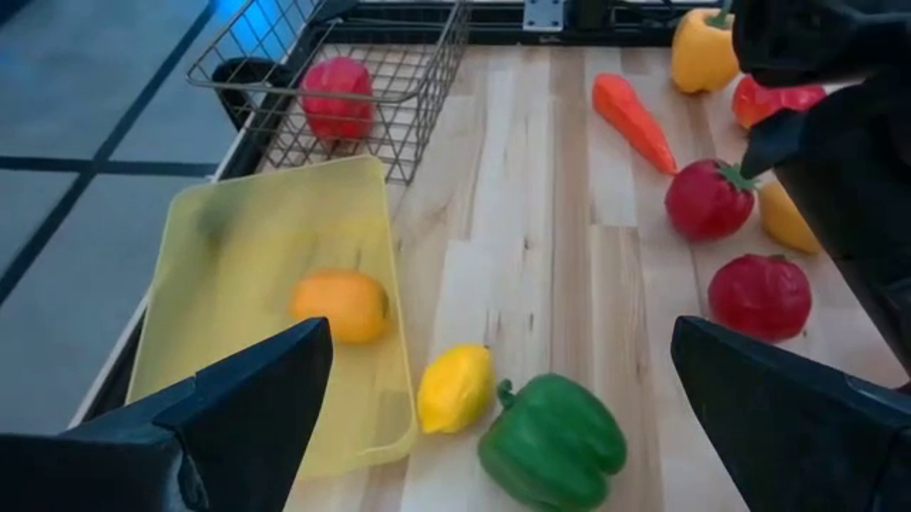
Gripper should approach the green pepper located at (551, 447). Up or down in the image? Answer: down
Based on the image, should the gripper go right or left to line up with the yellow lemon located at (457, 383)? Answer: left
To line up with the green pepper located at (551, 447), should the gripper sidestep left or right? Answer: right
Would going 3 in forward take the gripper's fingertips beyond the green pepper located at (551, 447)? Answer: no
In the photo, which way is toward the yellow lemon located at (457, 383) for the gripper, vertically speaking? Answer: down
Is a 8.7 in forward movement of the gripper going to undershoot the yellow lemon located at (457, 383) with the fingertips? Answer: no
